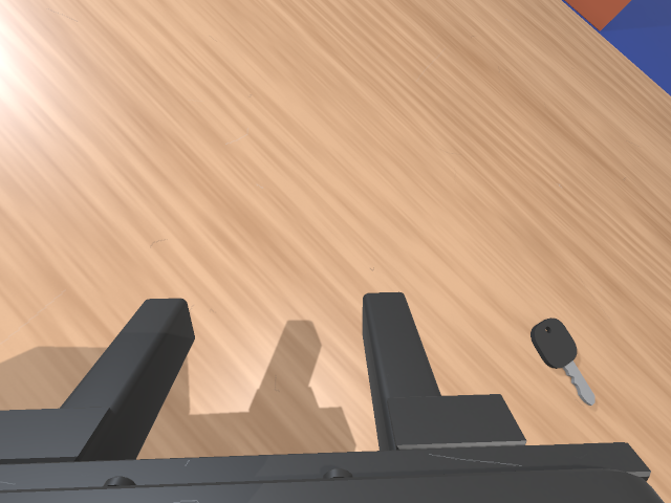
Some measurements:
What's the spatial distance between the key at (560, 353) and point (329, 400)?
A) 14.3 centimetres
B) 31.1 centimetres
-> A
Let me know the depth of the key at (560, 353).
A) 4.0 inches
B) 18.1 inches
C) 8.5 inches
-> C
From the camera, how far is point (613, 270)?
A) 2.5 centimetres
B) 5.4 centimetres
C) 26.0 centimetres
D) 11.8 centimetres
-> C
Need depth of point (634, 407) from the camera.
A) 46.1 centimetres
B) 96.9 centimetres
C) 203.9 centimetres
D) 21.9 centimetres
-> D
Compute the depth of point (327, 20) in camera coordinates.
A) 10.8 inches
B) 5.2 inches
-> A
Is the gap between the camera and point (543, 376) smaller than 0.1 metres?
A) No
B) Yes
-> A
